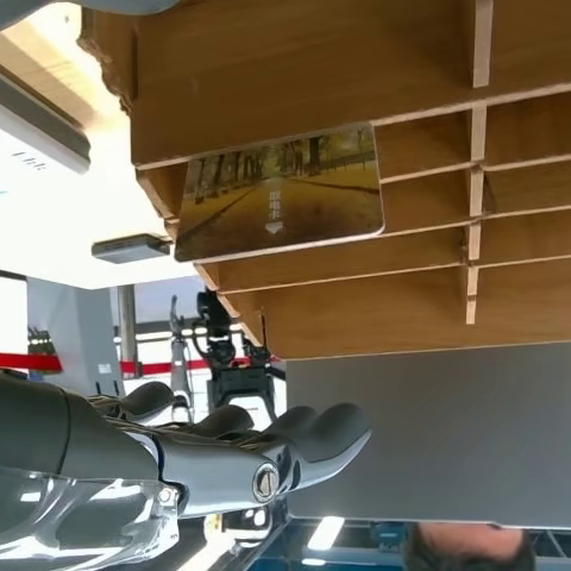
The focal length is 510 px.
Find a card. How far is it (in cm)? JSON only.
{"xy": [280, 196], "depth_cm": 13.5}
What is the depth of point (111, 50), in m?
0.153
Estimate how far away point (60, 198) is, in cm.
40.6
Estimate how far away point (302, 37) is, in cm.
14.6
